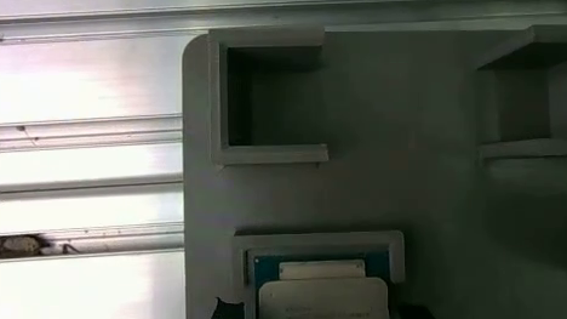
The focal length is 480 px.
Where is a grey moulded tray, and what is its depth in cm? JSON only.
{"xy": [560, 87], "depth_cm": 16.9}
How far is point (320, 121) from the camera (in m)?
0.174
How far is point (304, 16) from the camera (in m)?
0.183
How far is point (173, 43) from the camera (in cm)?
17.8
